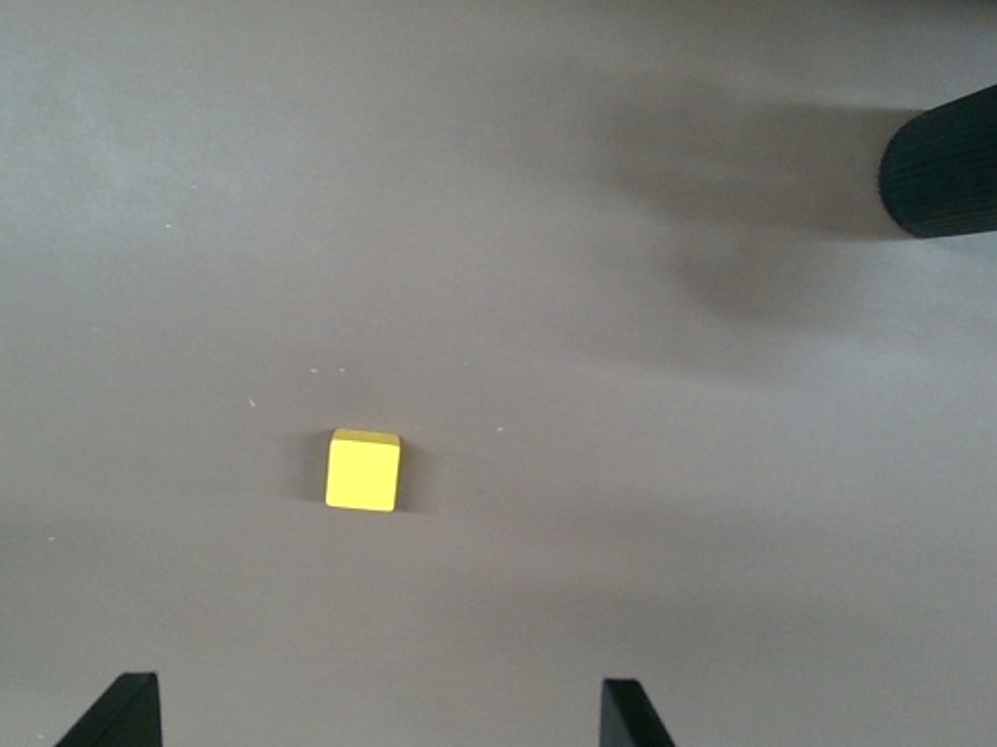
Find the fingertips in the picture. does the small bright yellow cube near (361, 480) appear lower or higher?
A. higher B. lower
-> A
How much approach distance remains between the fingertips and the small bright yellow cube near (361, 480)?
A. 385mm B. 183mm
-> A
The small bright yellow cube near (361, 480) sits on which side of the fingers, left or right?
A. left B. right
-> A
